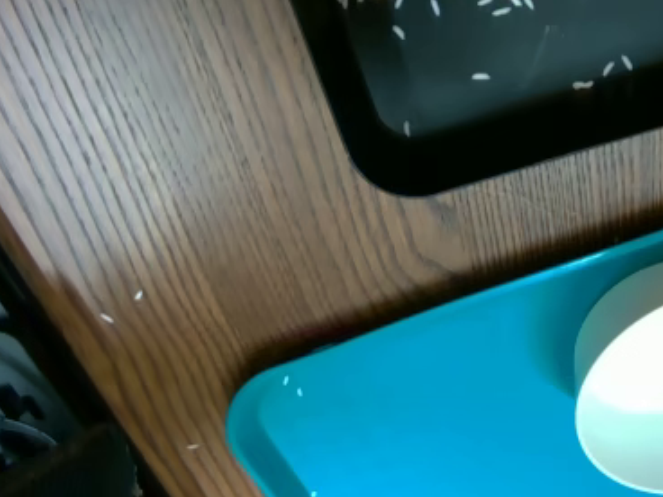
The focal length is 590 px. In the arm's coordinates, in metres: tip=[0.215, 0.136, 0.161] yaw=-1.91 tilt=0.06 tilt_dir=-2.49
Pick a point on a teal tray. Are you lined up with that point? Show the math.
Teal tray: pixel (402, 438)
Spot straight below the gripper: (390, 148)
Offset right in the picture ≈ 0.007 m
Offset up in the picture ≈ -0.173 m
Picture right, in the arm's axes = (cos(yaw), sin(yaw)) = (cos(-1.91), sin(-1.91)) = (-0.333, -0.943)
Picture up, in the arm's axes = (-sin(yaw), cos(yaw)) = (0.943, -0.333)
Move = offset right × picture right + offset up × picture up = 0.007 × (-0.333, -0.943) + (-0.173) × (0.943, -0.333) = (-0.165, 0.051) m
New position = tip + move = (0.215, 0.136) + (-0.165, 0.051) = (0.050, 0.187) m
Distance to move = √((-0.165)² + 0.051²) = 0.173 m
Lined up (within 0.02 m)? 0.173 ≥ 0.02, so no
